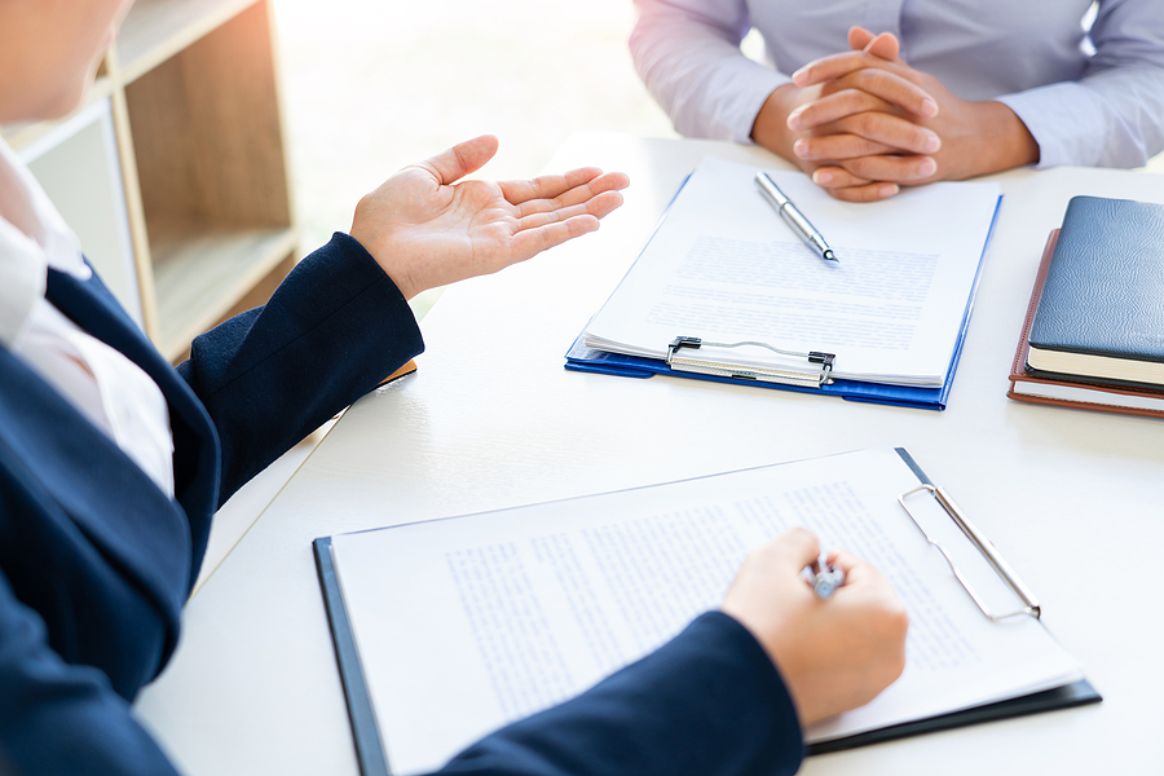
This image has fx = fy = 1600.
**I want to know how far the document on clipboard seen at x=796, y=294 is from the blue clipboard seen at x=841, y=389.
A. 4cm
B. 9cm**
B

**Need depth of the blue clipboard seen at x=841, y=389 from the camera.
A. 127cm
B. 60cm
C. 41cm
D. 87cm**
D

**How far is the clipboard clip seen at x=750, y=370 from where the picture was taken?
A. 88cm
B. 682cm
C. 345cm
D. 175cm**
A

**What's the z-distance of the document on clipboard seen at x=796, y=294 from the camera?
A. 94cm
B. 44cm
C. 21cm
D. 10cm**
A

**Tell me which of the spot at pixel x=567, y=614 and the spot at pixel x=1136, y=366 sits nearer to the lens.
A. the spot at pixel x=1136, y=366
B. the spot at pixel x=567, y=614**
B

